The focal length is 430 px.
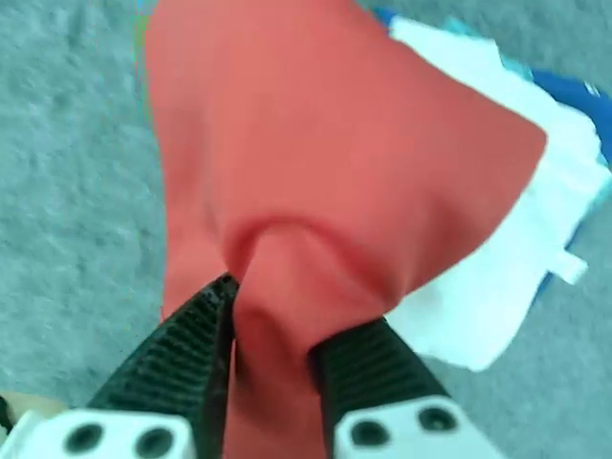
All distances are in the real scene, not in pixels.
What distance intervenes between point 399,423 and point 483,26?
0.264 m

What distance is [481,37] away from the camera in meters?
0.264

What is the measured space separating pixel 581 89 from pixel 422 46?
0.132 metres

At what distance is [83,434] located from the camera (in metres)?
0.074

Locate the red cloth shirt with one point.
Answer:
(335, 171)

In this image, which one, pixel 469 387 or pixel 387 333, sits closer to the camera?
pixel 387 333

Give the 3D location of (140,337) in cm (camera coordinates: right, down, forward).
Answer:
(-10.1, 7.1, 27.4)

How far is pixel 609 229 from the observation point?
324mm

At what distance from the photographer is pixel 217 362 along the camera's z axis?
0.098m

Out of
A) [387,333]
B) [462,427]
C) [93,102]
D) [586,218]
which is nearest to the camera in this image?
[462,427]

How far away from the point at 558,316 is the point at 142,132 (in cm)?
32.7

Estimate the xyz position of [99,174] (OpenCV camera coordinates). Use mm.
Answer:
(-113, -28, 245)

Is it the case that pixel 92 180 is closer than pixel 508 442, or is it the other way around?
pixel 92 180

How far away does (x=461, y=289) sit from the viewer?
0.250m

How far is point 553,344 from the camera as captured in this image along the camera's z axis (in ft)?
1.127

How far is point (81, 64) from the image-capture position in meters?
0.230

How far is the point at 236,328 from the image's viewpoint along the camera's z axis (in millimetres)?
116

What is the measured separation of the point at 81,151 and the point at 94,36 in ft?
0.199
